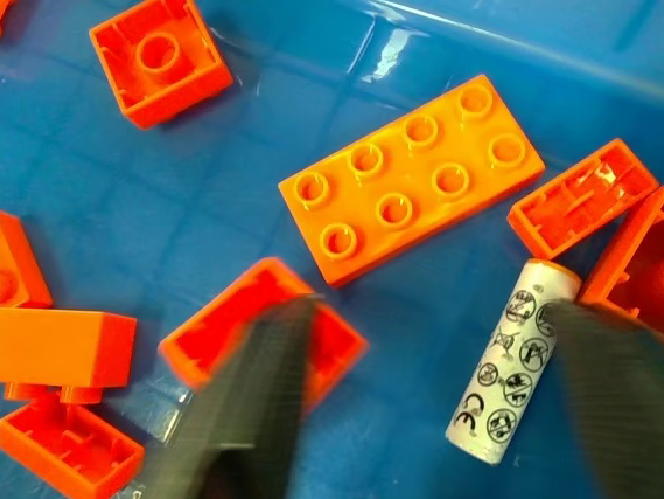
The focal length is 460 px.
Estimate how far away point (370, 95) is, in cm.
13.7
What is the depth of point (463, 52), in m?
0.135
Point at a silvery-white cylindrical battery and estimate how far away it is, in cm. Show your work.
Pixel: (518, 351)
Endpoints: (470, 453), (559, 265)
Apparent size = sqrt((559 - 470)**2 + (453 - 265)**2) = 208 px
Physical size ~ 5.0 cm
Depth = focal length * physical size / apparent size = 460 * 5.0 / 208 = 11.1 cm
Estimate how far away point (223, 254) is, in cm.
13.5
